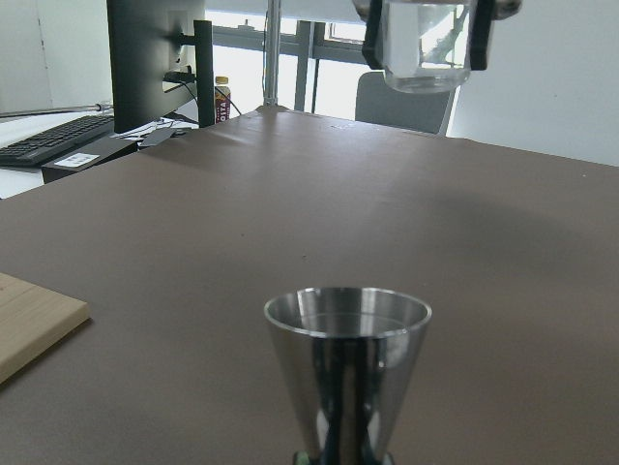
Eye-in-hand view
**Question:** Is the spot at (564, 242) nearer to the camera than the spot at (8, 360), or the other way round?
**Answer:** The spot at (8, 360)

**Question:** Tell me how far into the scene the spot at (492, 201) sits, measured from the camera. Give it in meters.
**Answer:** 0.803 m

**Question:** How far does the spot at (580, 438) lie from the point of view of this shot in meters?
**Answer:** 0.353 m

